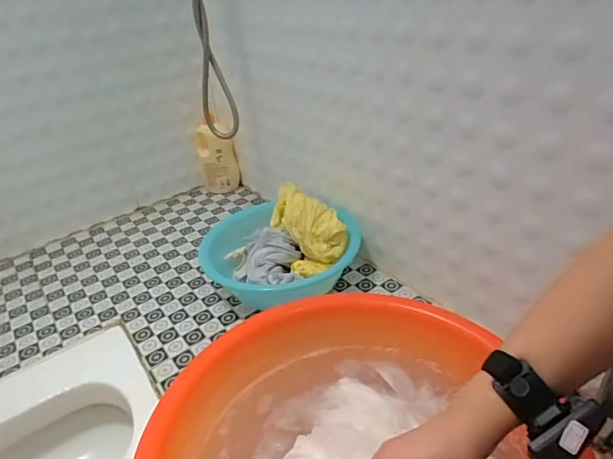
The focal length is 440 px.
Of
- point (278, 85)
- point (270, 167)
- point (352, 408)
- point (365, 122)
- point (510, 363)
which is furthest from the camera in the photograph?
point (270, 167)

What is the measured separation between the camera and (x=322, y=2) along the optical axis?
0.714 m

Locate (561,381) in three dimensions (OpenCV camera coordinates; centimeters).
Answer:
(21.2, 12.7, 36.7)

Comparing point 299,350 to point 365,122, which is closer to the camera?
point 299,350

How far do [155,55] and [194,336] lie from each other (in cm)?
64.8

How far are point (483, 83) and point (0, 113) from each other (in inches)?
37.12

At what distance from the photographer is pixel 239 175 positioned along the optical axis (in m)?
1.260

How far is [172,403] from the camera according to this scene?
56.2cm

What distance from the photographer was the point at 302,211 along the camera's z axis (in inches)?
34.50

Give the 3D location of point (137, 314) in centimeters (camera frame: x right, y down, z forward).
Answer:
(-34.5, 17.4, 90.1)

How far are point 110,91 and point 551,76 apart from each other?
913 millimetres

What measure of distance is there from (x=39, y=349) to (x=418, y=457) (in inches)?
30.08

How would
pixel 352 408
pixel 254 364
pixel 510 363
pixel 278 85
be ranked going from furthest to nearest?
pixel 278 85 → pixel 254 364 → pixel 352 408 → pixel 510 363

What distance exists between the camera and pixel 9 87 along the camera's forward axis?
914 millimetres

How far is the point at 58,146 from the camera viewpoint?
3.362ft

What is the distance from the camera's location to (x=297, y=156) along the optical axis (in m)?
1.009

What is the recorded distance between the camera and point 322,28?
2.430 feet

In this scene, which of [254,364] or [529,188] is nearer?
[529,188]

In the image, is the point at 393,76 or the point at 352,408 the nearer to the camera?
the point at 352,408

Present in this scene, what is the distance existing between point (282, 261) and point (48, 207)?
62.1 centimetres

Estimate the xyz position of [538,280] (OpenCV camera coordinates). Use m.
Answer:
(0.328, 0.072, 0.623)

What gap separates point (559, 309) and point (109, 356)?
745 millimetres

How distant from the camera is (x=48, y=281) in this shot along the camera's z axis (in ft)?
3.294
